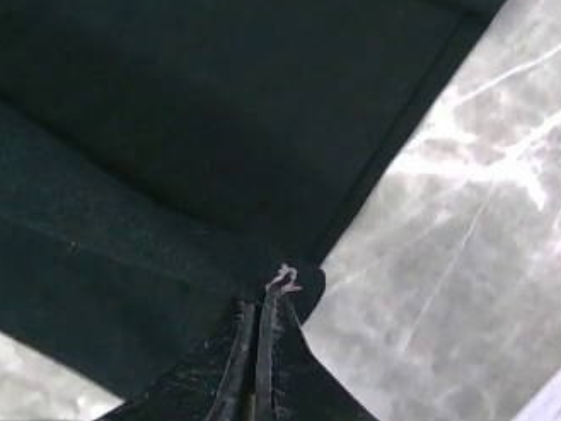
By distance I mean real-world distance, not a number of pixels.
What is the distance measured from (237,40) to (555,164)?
0.112 metres

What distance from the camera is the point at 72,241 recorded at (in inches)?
7.81

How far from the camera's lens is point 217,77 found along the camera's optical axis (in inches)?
8.25

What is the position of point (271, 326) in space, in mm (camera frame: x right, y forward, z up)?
(-2, 119, -21)

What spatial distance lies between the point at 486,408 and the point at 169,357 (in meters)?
0.113

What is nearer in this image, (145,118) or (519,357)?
(145,118)

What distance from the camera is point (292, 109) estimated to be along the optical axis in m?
0.213

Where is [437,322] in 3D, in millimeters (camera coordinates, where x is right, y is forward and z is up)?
(54, 229, -39)

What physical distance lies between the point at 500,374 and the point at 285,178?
10.3cm

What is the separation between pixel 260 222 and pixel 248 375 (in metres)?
0.120

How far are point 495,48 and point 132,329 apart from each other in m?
0.147

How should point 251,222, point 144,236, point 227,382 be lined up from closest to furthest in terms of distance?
point 227,382, point 144,236, point 251,222

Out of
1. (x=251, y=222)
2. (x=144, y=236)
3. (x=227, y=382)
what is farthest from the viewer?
(x=251, y=222)

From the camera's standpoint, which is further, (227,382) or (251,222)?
(251,222)

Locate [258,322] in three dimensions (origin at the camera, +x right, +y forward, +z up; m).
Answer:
(-0.004, 0.123, -0.021)

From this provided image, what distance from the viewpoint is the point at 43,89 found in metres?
0.207

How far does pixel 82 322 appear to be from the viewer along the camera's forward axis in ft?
0.693

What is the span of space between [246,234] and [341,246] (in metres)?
0.032

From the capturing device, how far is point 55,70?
20.6 cm

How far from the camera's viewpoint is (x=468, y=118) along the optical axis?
0.219 m

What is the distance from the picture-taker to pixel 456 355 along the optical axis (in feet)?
0.757

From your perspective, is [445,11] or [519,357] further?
[519,357]

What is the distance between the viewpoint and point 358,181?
21.9cm
